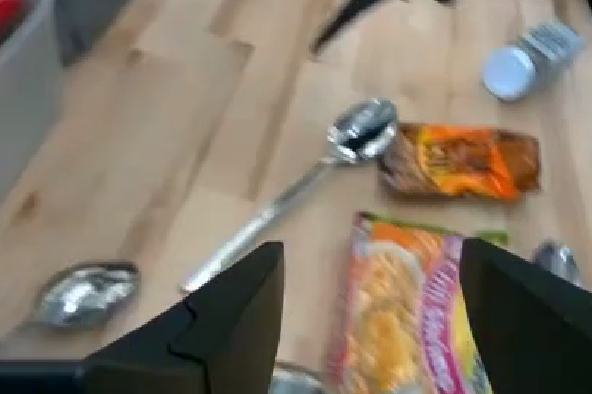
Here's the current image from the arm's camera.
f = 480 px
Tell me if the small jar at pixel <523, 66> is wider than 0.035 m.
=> yes
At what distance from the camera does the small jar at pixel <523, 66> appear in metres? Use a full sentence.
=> The distance from the camera to the small jar at pixel <523, 66> is 0.413 m.
